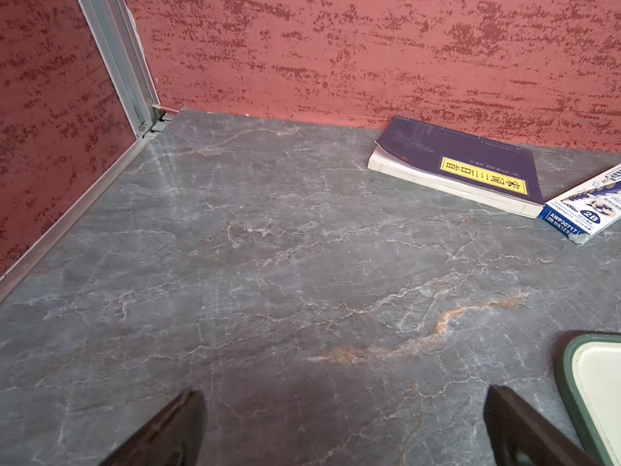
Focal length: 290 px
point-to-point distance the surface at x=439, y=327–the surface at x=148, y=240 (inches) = 9.5
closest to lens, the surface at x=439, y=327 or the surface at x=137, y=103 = surface at x=439, y=327
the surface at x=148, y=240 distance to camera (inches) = 10.3
